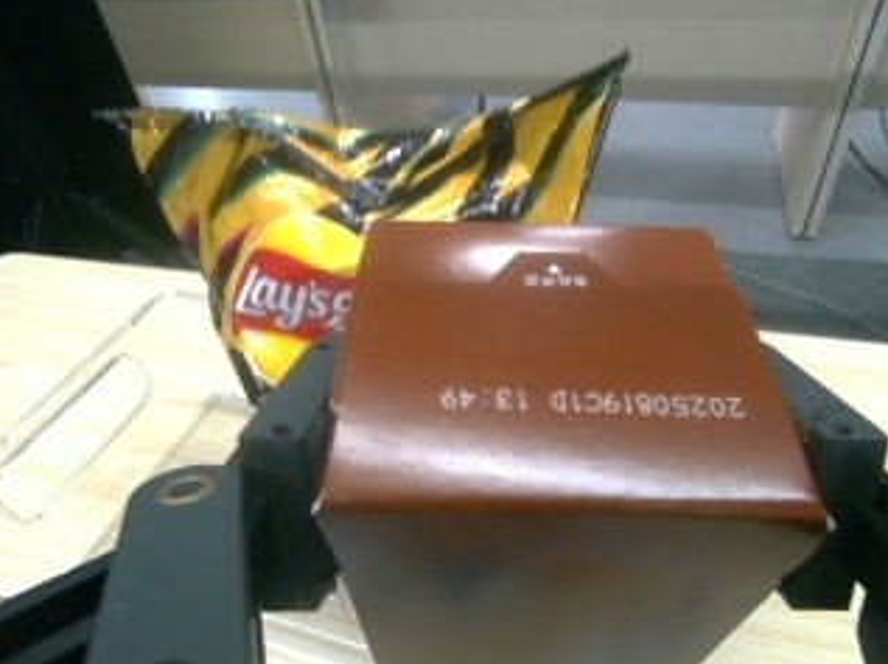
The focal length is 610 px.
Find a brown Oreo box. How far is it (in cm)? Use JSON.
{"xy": [572, 514], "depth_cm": 6.6}
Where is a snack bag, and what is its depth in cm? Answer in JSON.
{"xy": [275, 186], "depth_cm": 17.5}
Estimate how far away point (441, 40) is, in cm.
135.9
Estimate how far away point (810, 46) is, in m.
1.18
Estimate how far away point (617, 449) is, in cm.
6.9
